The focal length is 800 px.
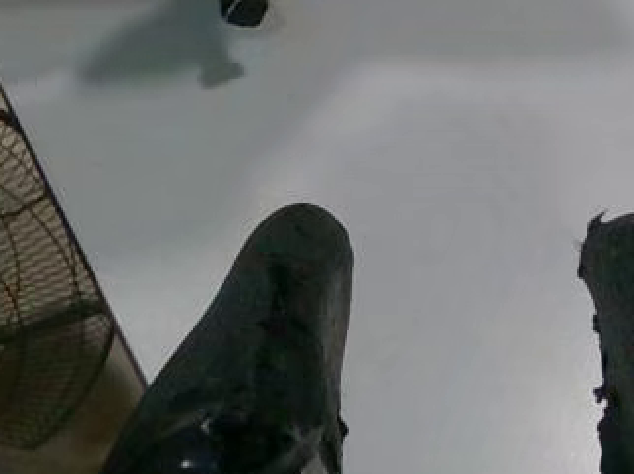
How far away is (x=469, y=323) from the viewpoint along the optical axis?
8.06 inches

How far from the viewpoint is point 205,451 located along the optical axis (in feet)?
0.208

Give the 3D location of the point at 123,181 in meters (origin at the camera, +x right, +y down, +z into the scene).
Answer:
(-0.056, -0.016, 0.244)

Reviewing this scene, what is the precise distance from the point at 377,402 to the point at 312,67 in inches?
4.55

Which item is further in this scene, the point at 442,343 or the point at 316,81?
the point at 316,81

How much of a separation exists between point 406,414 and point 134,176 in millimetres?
109

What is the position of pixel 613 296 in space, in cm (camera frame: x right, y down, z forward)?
(3.2, 0.7, 8.5)

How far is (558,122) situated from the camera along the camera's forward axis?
237 millimetres

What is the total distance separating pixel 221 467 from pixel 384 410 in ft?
0.445

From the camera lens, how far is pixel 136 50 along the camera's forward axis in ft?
0.899

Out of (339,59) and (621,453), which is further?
(339,59)

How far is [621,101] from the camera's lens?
0.239 m

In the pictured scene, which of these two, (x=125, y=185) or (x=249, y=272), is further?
(x=125, y=185)

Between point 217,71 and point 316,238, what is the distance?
0.602 feet

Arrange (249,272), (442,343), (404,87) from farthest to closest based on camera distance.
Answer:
(404,87) > (442,343) > (249,272)

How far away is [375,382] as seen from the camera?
19.9 centimetres

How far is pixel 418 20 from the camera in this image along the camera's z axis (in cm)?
26.8

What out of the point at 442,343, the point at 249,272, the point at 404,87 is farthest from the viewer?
the point at 404,87

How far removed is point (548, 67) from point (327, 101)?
72mm

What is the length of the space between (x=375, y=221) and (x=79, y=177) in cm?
8.9

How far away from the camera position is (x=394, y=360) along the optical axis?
202 millimetres

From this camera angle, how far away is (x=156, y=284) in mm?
224

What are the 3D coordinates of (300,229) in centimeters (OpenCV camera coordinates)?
(-0.2, -0.1, 9.2)
